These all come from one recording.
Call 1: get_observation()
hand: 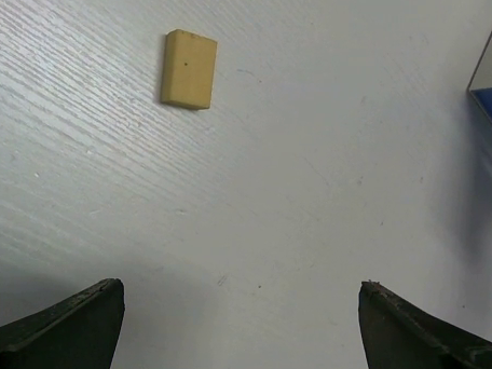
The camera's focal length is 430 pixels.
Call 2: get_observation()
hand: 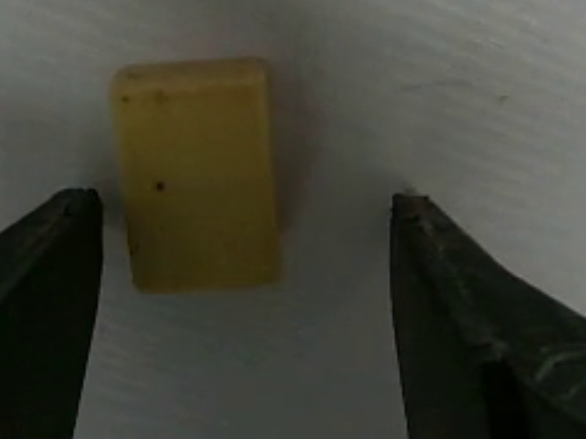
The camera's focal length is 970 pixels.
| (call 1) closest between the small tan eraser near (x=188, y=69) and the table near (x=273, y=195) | the small tan eraser |
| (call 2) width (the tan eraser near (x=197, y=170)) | 0.9 inches |
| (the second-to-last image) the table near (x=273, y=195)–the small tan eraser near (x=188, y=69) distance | 3.5 inches |
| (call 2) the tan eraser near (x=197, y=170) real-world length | 1.3 inches |
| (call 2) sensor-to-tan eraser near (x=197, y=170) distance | 5.4 inches |
